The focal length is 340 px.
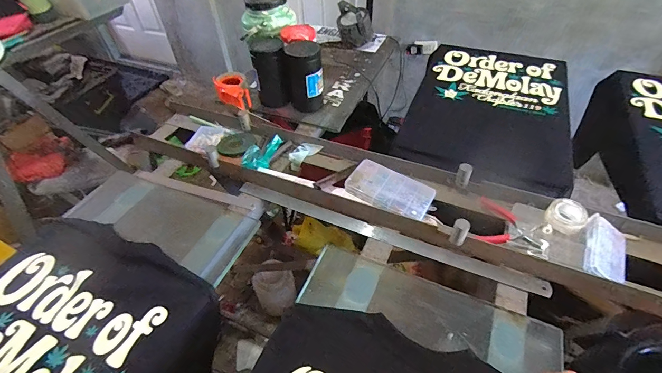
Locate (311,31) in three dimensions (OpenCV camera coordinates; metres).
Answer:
(-0.057, -0.445, 0.972)

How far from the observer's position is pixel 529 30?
168.0 centimetres

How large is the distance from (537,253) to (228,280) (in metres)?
1.277

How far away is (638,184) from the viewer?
85.5cm

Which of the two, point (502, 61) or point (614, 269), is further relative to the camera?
point (502, 61)

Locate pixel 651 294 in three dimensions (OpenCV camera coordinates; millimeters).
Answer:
(502, 169, 528)

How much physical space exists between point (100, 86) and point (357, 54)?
2.113 metres

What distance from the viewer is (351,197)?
0.723 m

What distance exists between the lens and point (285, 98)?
990 mm

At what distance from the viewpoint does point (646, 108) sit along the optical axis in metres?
0.929

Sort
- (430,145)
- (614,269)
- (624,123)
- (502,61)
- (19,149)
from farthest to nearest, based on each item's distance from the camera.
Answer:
(19,149) > (502,61) > (624,123) > (430,145) > (614,269)

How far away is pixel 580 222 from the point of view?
61.6 cm

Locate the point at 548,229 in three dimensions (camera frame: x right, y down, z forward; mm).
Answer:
(393, 78, 611)

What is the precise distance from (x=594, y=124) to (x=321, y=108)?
2.906ft

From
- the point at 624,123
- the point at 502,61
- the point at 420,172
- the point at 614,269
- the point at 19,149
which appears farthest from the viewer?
the point at 19,149

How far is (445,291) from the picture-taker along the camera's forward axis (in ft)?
1.936

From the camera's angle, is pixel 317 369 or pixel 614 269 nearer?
pixel 317 369

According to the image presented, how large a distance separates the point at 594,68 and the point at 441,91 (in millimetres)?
1222

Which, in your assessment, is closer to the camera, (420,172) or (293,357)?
(293,357)

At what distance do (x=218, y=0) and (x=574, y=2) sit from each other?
7.361 ft

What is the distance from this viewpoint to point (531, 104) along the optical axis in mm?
962

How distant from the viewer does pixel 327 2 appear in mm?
2244

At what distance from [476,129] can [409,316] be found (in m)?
0.551
